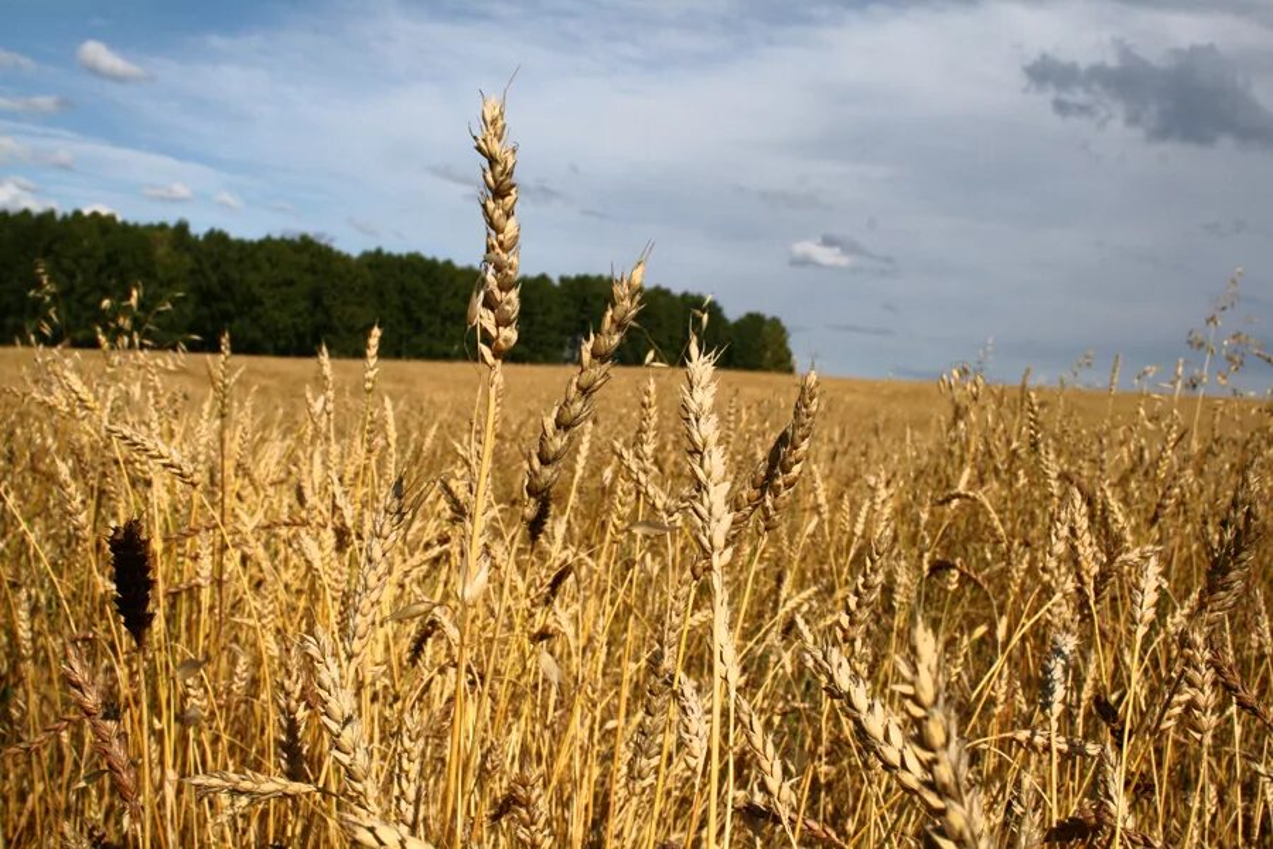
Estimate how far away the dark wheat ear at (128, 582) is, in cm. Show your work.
Opposite edges: (128, 520), (141, 647)
Actual span ≈ 5.2 cm
Span in pixels = √((141 - 128)² + (647 - 520)²) = 128 px
Focal length ≈ 1290 px
Depth = focal length × actual span / span in pixels = 1290 × 5.2 / 128 = 52.4 cm
